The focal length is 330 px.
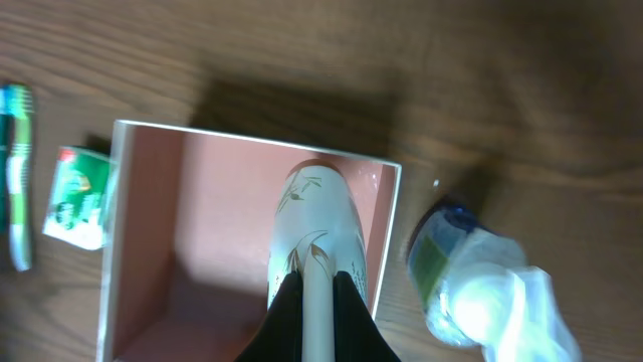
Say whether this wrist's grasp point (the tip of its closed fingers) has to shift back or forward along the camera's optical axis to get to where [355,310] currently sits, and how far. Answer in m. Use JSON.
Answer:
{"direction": "back", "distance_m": 0.022}

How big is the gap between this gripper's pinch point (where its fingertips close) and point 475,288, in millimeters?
121

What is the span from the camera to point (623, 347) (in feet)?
0.95

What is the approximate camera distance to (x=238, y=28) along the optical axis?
0.961 ft

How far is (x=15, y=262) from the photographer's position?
0.34m

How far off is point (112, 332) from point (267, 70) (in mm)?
247

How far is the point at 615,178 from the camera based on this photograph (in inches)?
10.91

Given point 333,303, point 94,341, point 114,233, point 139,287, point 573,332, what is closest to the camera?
point 333,303

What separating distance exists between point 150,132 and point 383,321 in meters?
0.26

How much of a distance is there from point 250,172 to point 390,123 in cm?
13.5

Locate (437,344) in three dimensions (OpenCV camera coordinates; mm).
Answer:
(113, 156, 306)

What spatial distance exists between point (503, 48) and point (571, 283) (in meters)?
0.22

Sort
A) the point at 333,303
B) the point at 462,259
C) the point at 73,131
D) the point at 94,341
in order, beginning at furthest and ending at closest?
the point at 94,341 > the point at 73,131 > the point at 462,259 > the point at 333,303

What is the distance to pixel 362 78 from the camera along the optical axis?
0.29m

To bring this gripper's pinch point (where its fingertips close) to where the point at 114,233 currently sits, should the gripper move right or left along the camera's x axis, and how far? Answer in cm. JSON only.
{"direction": "left", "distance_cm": 14.5}

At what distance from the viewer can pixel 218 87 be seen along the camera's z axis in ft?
0.98

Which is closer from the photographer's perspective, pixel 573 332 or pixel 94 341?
pixel 573 332

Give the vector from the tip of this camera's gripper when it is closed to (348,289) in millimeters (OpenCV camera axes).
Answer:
(8, -7, -11)

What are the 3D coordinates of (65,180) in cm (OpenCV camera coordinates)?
(-22.8, 0.1, 29.1)

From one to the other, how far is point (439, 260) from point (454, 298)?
34mm

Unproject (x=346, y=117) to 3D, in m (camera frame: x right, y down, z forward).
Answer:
(0.025, -0.056, 0.292)

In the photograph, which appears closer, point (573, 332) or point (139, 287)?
point (139, 287)

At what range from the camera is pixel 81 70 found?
310 millimetres

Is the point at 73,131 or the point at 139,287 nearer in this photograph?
the point at 139,287

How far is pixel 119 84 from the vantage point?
1.010 feet

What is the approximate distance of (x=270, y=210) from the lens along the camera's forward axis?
0.31 meters

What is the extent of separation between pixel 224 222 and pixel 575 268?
0.32m
